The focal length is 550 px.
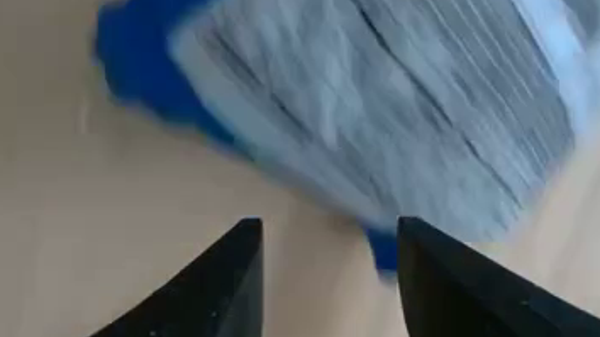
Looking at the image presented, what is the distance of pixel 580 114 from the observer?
14.5 cm

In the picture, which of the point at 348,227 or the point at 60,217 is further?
the point at 348,227

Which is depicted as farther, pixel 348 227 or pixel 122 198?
pixel 348 227

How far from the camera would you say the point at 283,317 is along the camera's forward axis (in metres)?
0.17

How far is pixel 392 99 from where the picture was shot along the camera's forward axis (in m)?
0.12

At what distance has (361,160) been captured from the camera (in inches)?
4.95

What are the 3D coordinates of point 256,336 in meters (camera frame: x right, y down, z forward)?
(-0.007, 0.028, 0.093)

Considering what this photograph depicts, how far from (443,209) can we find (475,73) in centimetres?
3.9

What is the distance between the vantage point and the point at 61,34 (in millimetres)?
114

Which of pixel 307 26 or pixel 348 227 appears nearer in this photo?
pixel 307 26

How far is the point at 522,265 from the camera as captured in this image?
0.767 ft

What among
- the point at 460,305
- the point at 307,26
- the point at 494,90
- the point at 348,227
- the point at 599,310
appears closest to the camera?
the point at 460,305

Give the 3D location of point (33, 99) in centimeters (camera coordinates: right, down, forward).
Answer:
(-5.7, -1.5, 11.5)

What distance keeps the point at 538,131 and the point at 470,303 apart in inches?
3.12

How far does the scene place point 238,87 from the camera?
0.11 meters

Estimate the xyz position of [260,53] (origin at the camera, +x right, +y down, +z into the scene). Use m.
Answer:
(-0.008, -0.022, 0.105)

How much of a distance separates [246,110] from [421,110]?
40 mm

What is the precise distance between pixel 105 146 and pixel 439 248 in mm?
79

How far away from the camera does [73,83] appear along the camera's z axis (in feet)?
0.39

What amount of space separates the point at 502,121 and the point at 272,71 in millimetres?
61

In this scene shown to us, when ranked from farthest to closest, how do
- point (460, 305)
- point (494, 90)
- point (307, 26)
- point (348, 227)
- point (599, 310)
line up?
point (599, 310) > point (348, 227) > point (494, 90) > point (307, 26) > point (460, 305)

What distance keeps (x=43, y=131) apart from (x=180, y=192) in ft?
0.12

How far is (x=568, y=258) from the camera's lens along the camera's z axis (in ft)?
0.83
